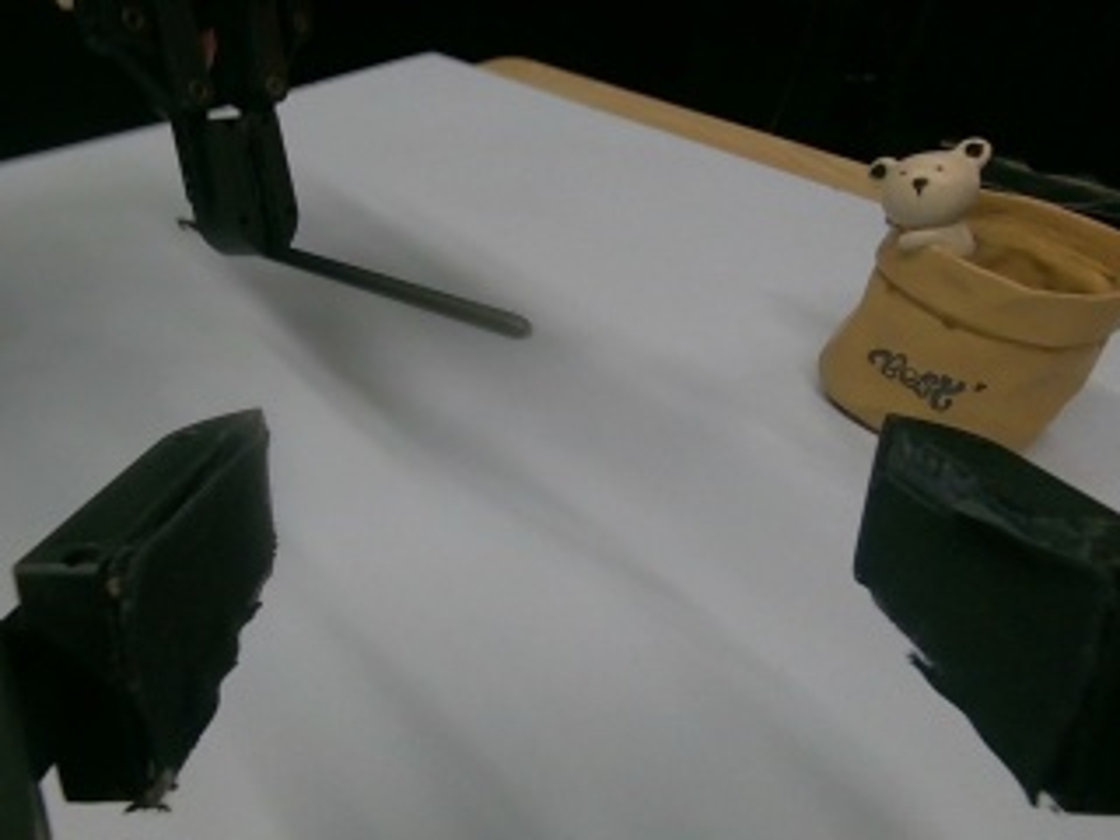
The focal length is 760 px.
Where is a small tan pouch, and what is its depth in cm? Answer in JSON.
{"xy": [985, 330], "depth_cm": 24.1}
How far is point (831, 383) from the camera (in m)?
0.299
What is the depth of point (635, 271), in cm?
38.8
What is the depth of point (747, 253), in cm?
40.0
